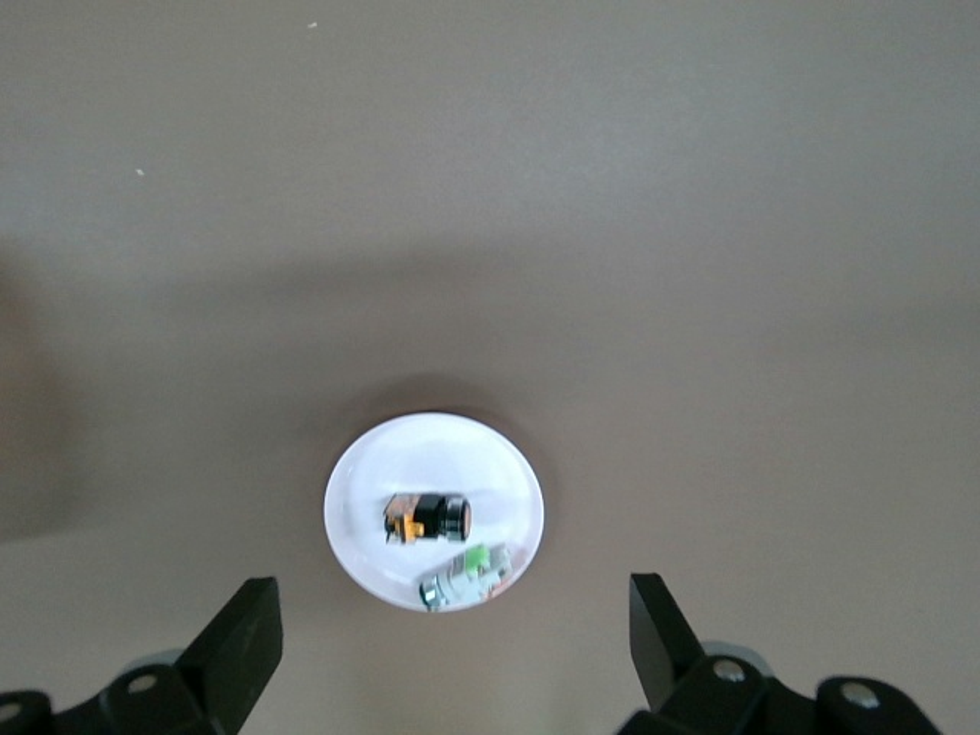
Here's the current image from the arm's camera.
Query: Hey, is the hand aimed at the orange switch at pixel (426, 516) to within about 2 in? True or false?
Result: False.
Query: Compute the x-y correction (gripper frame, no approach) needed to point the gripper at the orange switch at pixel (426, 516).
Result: Left 1.6 in / down 3.7 in.
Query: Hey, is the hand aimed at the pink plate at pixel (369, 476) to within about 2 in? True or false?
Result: False.
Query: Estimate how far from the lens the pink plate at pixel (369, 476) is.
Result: 19.8 in.
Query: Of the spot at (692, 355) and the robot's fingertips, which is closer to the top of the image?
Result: The spot at (692, 355).
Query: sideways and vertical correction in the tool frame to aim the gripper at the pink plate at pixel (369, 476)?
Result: Left 3.6 in / down 2.8 in.
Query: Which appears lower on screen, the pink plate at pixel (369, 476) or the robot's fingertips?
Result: The robot's fingertips.
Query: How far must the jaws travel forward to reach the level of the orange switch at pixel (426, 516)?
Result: 12.1 in.
